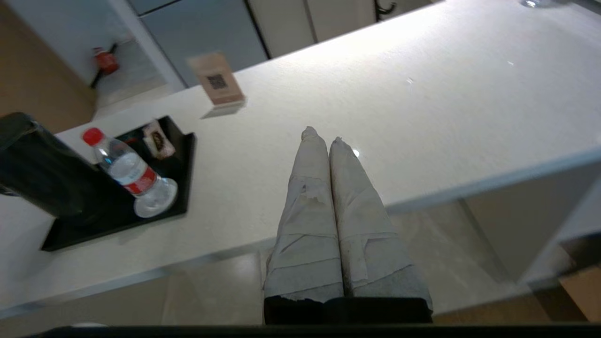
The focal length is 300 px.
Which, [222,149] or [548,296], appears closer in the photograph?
[222,149]

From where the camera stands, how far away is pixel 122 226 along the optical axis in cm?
65.8

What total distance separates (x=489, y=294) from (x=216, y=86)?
1.233 meters

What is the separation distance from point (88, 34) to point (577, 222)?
4.256m

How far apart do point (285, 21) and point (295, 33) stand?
4.26 inches

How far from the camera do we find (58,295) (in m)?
0.606

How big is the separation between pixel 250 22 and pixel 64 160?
5.177 feet

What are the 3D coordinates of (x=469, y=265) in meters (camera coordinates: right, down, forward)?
(0.686, 0.394, 1.226)

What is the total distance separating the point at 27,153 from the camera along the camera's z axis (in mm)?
563

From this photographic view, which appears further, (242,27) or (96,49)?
(96,49)

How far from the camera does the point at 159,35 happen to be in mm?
1850

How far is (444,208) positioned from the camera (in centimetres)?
139.1

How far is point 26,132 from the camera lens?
55.5cm

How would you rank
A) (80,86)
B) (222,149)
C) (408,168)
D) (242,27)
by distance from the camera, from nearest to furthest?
(408,168)
(222,149)
(242,27)
(80,86)

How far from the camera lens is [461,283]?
3.934ft

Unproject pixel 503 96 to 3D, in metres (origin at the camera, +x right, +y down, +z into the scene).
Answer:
(0.409, -0.149, 0.610)

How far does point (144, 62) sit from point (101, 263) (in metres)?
3.163

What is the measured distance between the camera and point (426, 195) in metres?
0.530

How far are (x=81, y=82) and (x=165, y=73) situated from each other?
1.324 metres

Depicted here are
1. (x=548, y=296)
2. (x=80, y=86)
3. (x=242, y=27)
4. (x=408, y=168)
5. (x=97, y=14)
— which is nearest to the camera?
(x=408, y=168)

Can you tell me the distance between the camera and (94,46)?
3.304 m

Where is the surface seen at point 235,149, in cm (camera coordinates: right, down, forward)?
(-15.9, -4.9, 72.8)

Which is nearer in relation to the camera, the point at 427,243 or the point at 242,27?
the point at 427,243
